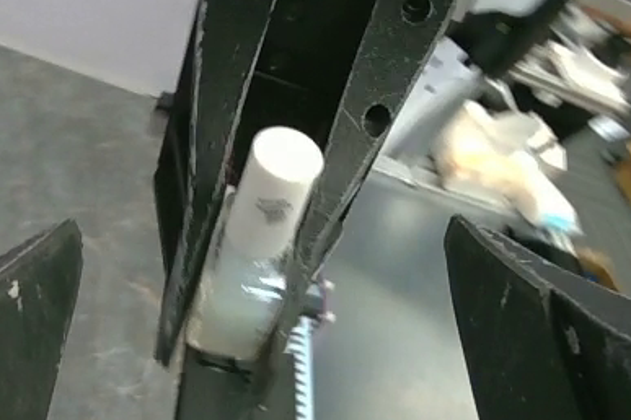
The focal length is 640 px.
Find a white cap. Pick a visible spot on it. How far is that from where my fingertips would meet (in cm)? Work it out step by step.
Where the fingertips would meet: pixel (263, 233), depth ≈ 14.9 cm
White cap: pixel (284, 166), depth ≈ 13.7 cm
Ahead = object depth - fingertip depth = 13.7 - 14.9 = -1.2 cm
Right of the fingertips ≈ 0.5 cm
Down from the fingertips ≈ -1.6 cm
Total distance = sqrt(ahead^2 + right^2 + down^2) = sqrt((-1.2)^2 + 0.5^2 + (-1.6)^2) = 2.1 cm
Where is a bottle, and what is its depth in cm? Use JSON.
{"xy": [240, 293], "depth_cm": 15.8}
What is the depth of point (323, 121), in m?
0.211
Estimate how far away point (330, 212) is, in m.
0.179
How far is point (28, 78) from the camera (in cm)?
74.5
